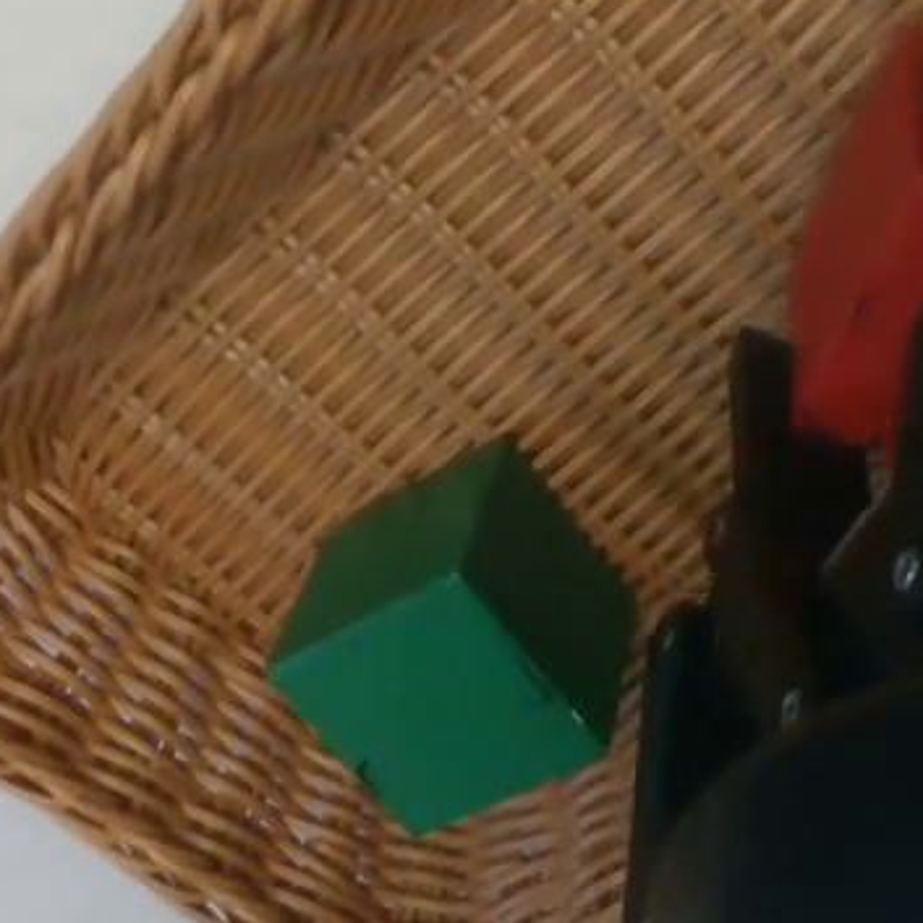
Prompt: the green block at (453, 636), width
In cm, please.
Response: 6.8 cm

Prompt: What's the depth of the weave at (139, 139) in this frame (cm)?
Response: 26.3 cm

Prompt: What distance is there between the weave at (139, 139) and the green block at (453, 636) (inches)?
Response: 4.1 in

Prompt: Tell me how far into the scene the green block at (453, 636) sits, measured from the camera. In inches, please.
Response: 11.8 in

